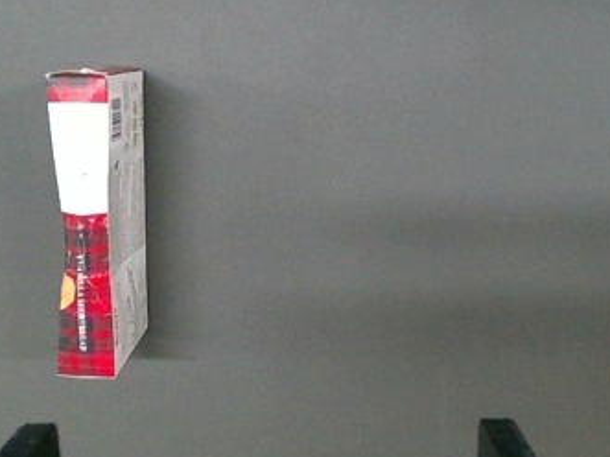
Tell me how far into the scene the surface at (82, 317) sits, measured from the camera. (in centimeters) The surface at (82, 317) sits about 47.0 centimeters away.
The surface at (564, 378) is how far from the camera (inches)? Estimated at 22.8 inches.
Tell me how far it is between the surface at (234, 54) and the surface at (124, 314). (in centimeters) That's roughly 20.1 centimeters.
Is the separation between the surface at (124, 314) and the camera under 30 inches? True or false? True
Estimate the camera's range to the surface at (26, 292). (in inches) 22.2 inches, roughly.
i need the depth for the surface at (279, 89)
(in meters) 0.526 meters or so.
